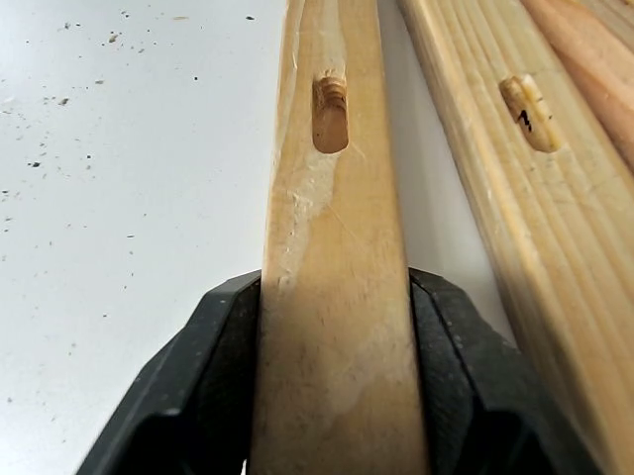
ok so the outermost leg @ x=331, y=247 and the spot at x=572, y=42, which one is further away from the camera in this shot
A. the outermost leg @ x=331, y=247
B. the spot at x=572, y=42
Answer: B.
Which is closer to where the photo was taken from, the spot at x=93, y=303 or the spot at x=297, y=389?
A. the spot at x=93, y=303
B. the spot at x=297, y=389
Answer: B.
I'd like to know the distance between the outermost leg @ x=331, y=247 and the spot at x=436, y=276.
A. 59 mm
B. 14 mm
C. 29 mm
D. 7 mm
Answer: C.
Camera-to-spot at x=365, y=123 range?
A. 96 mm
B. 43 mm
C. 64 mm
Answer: A.
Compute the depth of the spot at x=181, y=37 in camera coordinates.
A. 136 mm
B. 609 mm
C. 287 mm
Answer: A.
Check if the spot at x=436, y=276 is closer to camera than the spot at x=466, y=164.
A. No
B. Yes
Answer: B.
